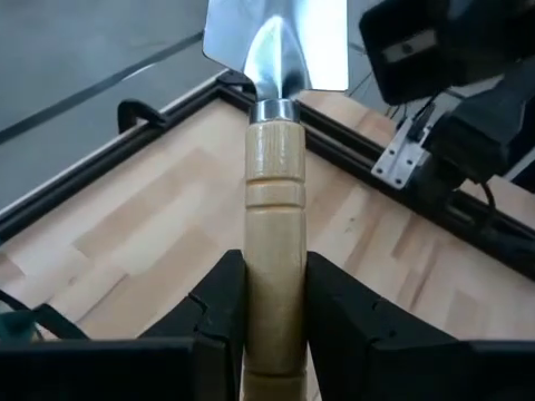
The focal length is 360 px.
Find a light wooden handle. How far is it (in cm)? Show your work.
Location: (275, 237)
Endpoints: (246, 260), (304, 260)
Apparent size = 304 - 246 = 58 px
True size ≈ 1.5 cm
Distance = focal length × true size / apparent size = 360 × 1.5 / 58 = 9.3 cm
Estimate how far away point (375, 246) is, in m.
0.472
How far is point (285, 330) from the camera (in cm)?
9.0
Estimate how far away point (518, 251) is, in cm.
46.5
